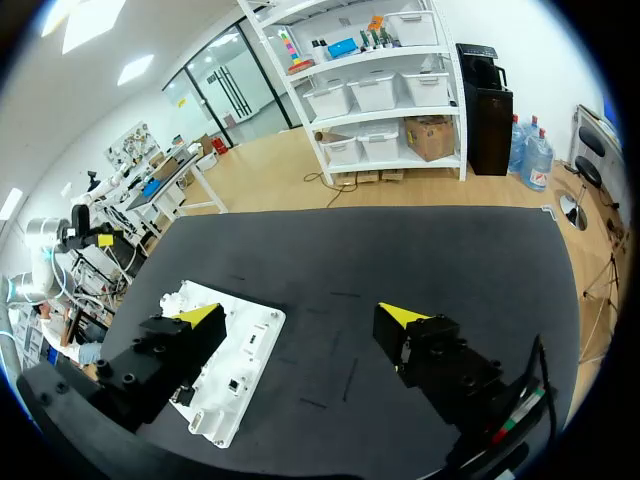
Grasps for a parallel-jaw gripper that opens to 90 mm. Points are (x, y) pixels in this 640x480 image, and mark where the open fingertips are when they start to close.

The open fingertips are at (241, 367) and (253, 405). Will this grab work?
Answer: No

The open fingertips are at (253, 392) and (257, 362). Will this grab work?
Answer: No

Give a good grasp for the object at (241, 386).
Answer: [[239, 402], [242, 373]]

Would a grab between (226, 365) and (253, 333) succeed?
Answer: No

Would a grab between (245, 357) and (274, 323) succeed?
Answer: Yes

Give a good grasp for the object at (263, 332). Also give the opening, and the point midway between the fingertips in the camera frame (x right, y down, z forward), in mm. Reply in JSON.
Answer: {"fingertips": [[252, 319], [267, 370]], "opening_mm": 90, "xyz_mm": [-72, 159, 272]}

